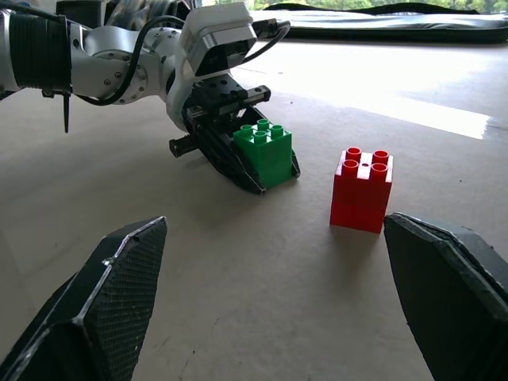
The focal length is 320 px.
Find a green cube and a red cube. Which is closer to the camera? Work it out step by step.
Green cube: at (265, 142), depth ≈ 22.0 cm
Red cube: at (362, 182), depth ≈ 17.3 cm
Depths: 17.3 < 22.0
Closer: red cube
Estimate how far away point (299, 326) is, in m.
0.141
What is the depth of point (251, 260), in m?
0.176
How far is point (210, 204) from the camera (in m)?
0.223
